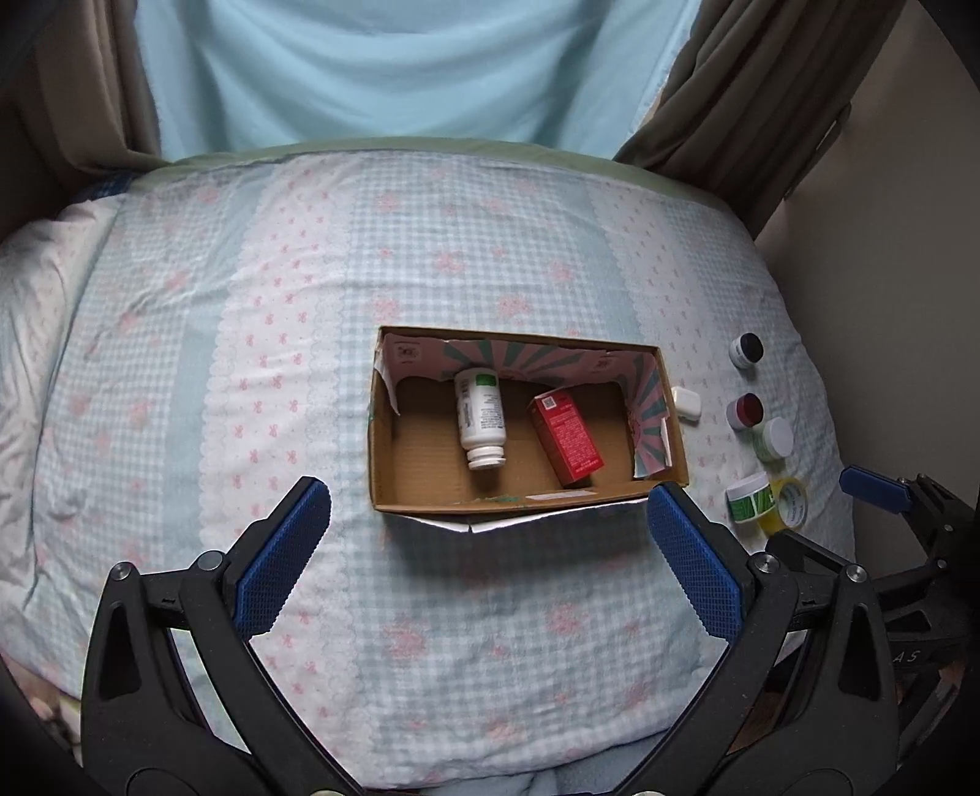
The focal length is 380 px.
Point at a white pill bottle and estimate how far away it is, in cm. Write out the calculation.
Pixel: (480, 419)
Edges: (475, 368), (486, 469)
Size in the image = sqrt((486 - 475)^2 + (469 - 368)^2) = 102 px
Actual size ≈ 11.0 cm
Distance from the camera = focal length * actual size / size in the image = 380 * 11.0 / 102 = 41.0 cm
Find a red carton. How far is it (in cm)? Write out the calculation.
Pixel: (566, 438)
Edges: (544, 392), (586, 481)
Size in the image = sqrt((586 - 544)^2 + (481 - 392)^2) = 98 px
Actual size ≈ 11.1 cm
Distance from the camera = focal length * actual size / size in the image = 380 * 11.1 / 98 = 43.0 cm
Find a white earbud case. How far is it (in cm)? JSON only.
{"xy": [686, 402], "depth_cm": 49.7}
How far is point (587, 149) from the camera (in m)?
0.91
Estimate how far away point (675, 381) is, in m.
0.52
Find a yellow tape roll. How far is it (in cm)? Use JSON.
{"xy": [790, 499], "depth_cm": 46.5}
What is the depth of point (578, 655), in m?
0.34
